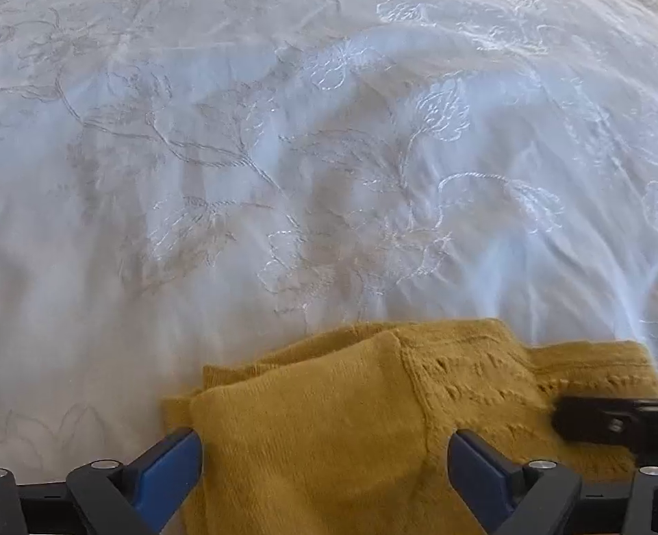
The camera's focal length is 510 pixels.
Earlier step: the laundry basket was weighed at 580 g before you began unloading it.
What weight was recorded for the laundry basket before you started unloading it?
The laundry basket was recorded at 580 g.
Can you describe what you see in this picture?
A folded mustard-yellow garment or cloth lies on a pale, shiny fabric with embroidered floral patterns, with black and blue gripper fingers in front of it.
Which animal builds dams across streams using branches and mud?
Beavers build dams out of branches and mud.
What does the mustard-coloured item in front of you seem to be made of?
It seems to be made of a soft knitted fabric.
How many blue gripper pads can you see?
Two blue pads.
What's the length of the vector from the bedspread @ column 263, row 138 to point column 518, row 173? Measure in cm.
14.7
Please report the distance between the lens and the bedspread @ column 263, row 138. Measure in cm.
26.5
